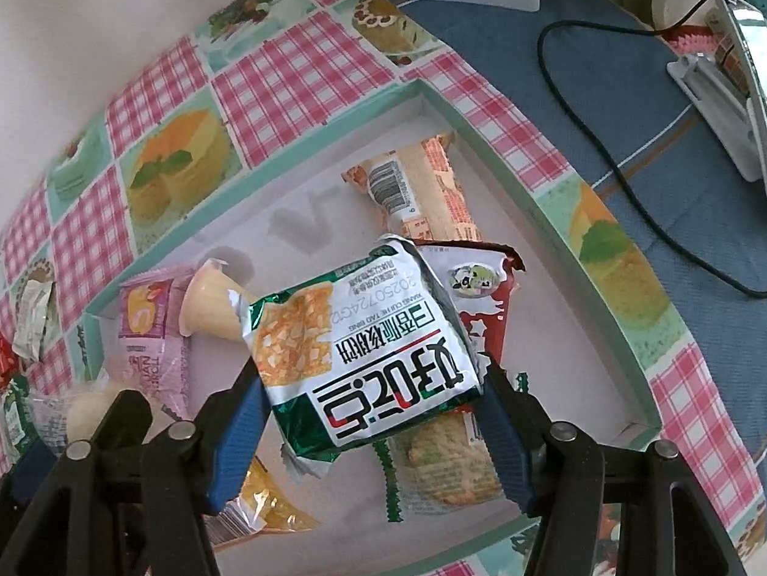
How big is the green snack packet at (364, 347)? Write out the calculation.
Real span ≈ 5.6 cm
Edges: (267, 392), (453, 308)
Span in the image = √((453 - 267)² + (392 - 308)²) = 204 px
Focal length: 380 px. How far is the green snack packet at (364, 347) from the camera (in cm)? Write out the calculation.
Depth = focal length · real span / span in the image = 380 · 5.6 / 204 = 10.4 cm
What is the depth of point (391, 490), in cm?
15.9
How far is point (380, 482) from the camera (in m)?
0.168
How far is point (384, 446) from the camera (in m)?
0.164
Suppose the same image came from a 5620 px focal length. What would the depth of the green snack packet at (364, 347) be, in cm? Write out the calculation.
Depth = focal length · real span / span in the image = 5620 · 5.6 / 204 = 154.3 cm
